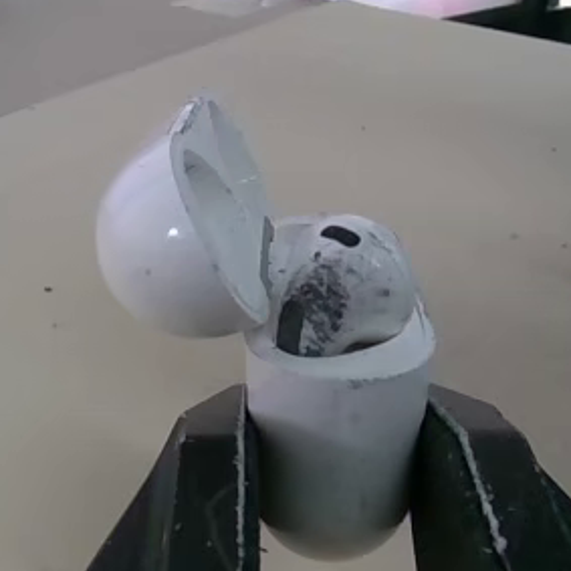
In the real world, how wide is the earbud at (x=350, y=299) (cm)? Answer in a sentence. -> The earbud at (x=350, y=299) measures 1.3 centimetres across.
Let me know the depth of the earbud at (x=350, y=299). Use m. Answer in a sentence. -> From the viewpoint of this photo, the earbud at (x=350, y=299) is 0.079 metres away.
